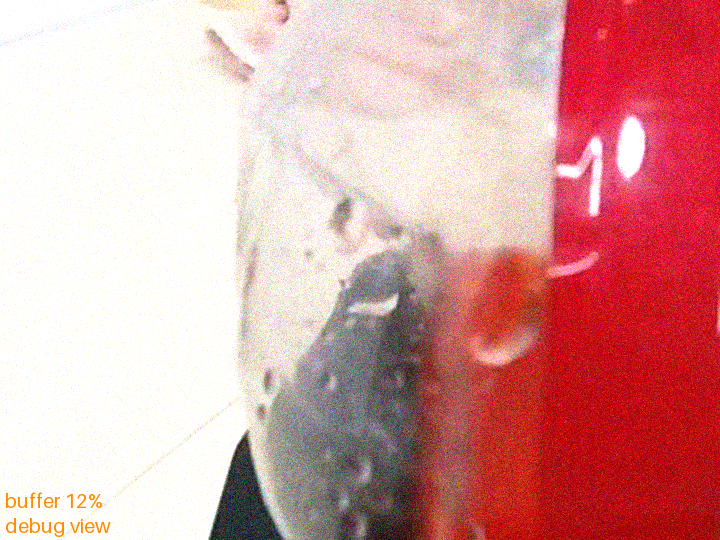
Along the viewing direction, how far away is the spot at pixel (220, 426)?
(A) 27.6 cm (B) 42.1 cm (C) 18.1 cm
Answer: (A)
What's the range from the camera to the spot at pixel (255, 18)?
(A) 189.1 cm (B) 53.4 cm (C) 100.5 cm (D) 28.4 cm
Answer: (B)
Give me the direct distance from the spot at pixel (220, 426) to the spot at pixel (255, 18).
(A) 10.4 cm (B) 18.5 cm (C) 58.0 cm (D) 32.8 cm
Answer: (D)
